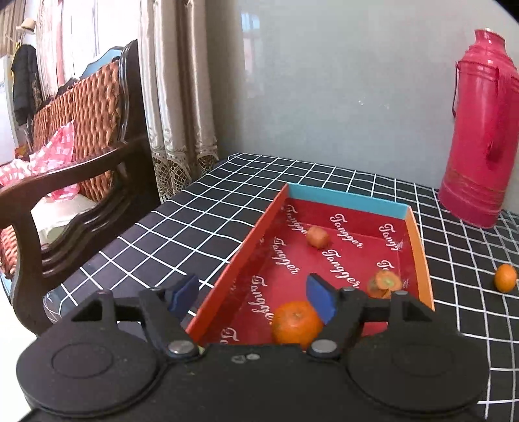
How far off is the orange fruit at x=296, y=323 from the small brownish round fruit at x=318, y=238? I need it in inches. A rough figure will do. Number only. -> 5
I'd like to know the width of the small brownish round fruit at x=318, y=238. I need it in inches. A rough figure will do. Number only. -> 1
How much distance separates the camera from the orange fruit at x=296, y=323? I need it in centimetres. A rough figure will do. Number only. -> 17
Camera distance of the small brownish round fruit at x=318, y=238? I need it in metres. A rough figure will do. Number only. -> 0.28
